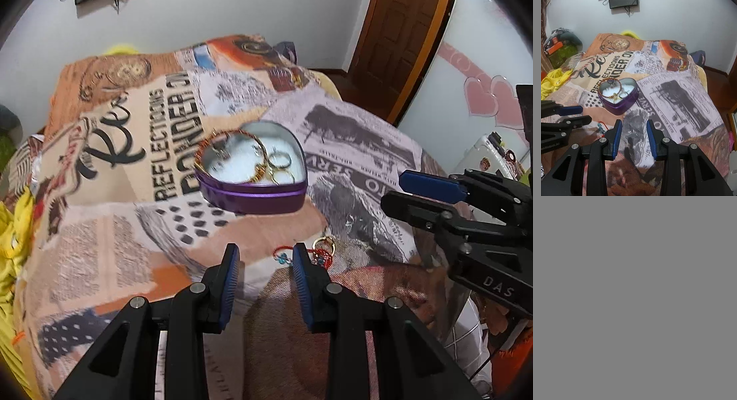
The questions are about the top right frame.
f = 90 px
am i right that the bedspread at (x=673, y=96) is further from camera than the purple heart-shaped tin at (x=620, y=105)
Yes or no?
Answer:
yes
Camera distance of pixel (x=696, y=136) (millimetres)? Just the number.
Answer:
147
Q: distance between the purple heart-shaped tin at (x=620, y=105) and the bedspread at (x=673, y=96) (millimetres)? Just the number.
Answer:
134
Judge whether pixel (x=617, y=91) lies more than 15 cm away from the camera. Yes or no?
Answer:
yes
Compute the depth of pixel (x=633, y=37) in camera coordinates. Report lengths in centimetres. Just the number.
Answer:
119.3
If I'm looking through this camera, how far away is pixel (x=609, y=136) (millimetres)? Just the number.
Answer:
84
